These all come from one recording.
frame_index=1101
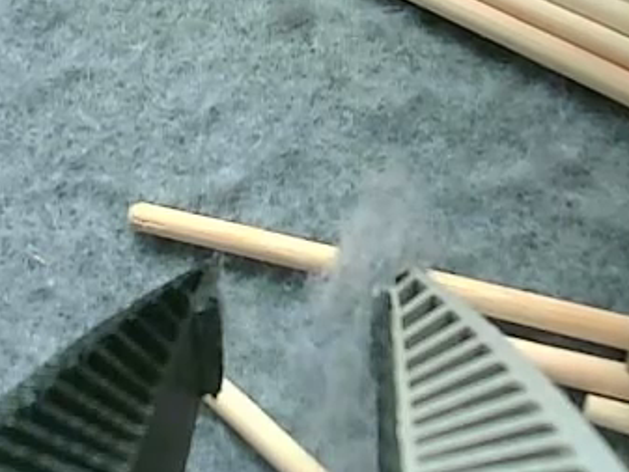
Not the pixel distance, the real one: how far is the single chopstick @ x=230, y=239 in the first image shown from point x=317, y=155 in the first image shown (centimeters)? 2.4 cm.
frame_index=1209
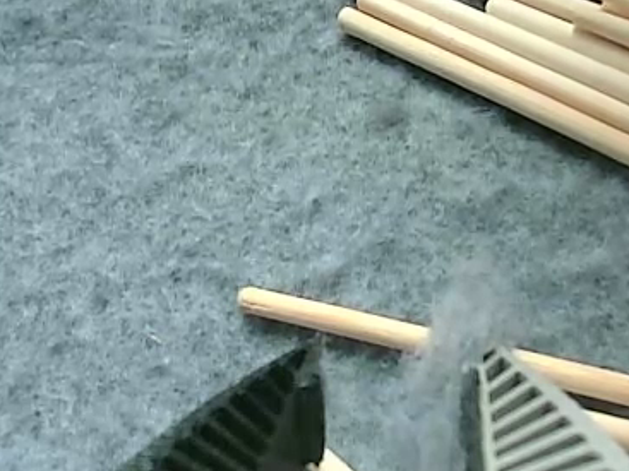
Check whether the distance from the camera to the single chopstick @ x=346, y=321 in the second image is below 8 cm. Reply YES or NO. NO.
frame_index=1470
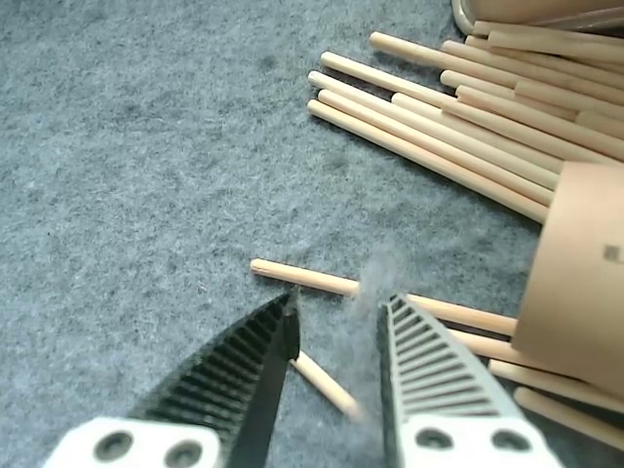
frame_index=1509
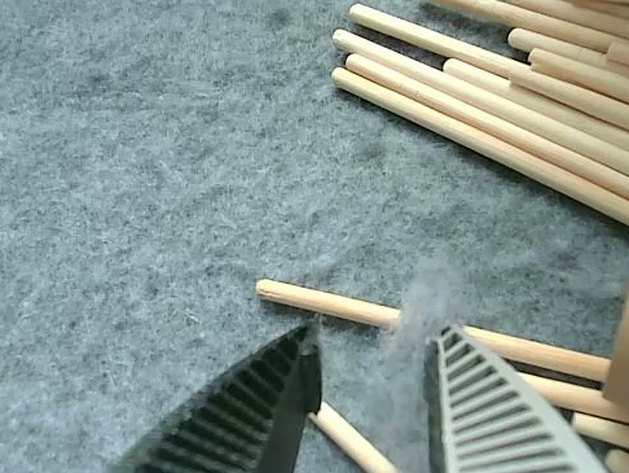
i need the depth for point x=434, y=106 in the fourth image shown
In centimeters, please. 17.2 cm.
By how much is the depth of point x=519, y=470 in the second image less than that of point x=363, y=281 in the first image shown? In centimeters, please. 6.4 cm.
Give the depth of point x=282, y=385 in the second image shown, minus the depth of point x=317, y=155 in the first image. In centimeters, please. -4.5 cm.
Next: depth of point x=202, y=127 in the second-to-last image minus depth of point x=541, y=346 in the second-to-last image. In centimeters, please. 8.8 cm.
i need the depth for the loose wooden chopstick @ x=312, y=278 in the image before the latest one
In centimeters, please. 16.1 cm.
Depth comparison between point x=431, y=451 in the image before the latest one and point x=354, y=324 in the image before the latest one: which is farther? Point x=354, y=324 in the image before the latest one.
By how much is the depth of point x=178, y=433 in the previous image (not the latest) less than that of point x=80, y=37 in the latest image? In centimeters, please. 14.6 cm.
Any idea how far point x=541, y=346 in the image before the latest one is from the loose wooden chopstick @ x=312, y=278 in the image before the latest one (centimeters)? 7.7 cm.
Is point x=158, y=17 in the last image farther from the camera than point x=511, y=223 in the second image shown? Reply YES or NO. YES.
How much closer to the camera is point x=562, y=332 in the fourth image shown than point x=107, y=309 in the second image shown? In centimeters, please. 3.3 cm.
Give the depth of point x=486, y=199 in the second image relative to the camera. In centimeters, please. 16.5 cm.
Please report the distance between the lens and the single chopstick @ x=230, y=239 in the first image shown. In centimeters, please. 16.2 cm.
